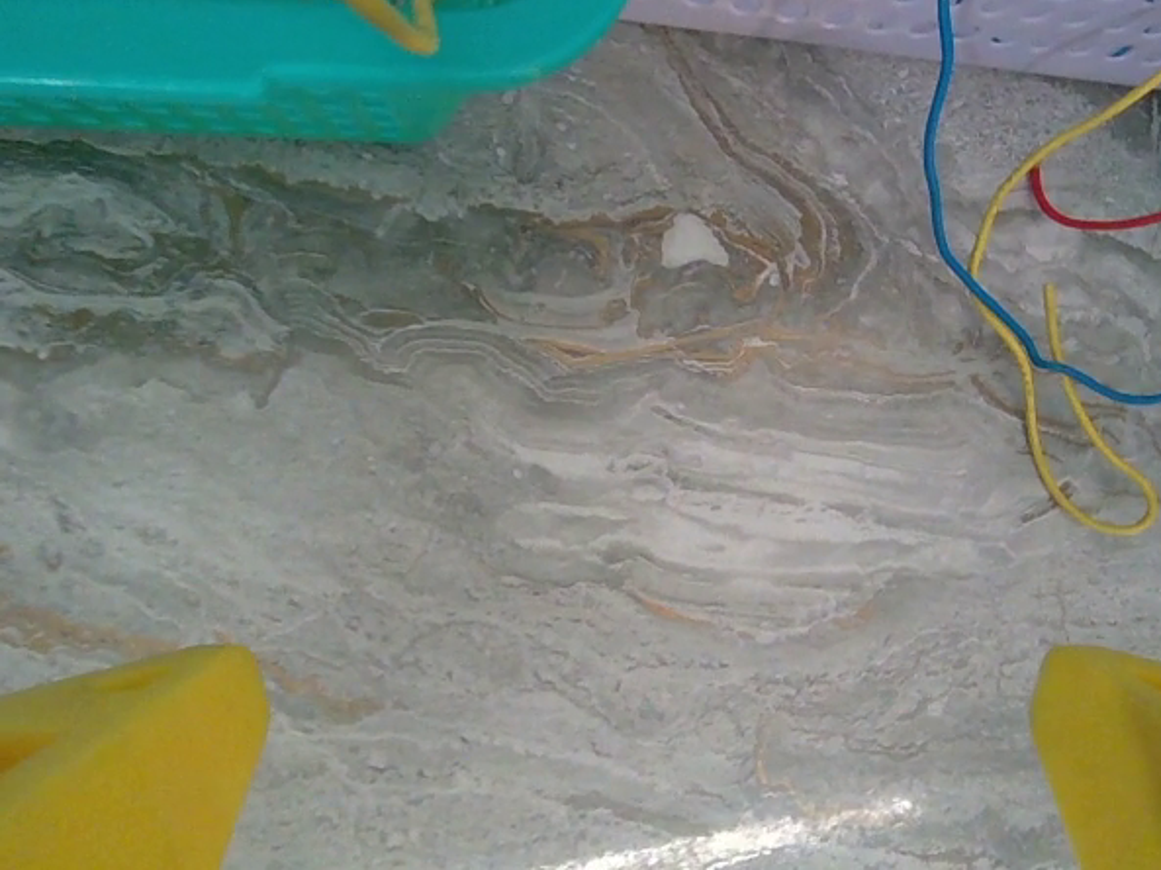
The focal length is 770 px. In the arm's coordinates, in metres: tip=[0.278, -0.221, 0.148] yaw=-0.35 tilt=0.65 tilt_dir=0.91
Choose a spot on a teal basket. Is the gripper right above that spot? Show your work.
Teal basket: pixel (228, 42)
Going straight down, the gripper lands at: (542, 599)
Gap right in the picture ≈ -0.061 m
Gap up in the picture ≈ 0.093 m
Picture right, in the arm's axes = (cos(yaw), sin(yaw)) = (cos(-0.35), sin(-0.35)) = (0.939, -0.343)
Picture up, in the arm's axes = (-sin(yaw), cos(yaw)) = (0.343, 0.939)
Move = gap right × picture right + gap up × picture up = -0.061 × (0.939, -0.343) + 0.093 × (0.343, 0.939) = (-0.025, 0.108) m
Target = tip + move = (0.278, -0.221) + (-0.025, 0.108) = (0.253, -0.113) m
Length of the move = √((-0.025)² + 0.108²) = 0.111 m
Lined up (within 0.02 m)? 0.111 ≥ 0.02, so no
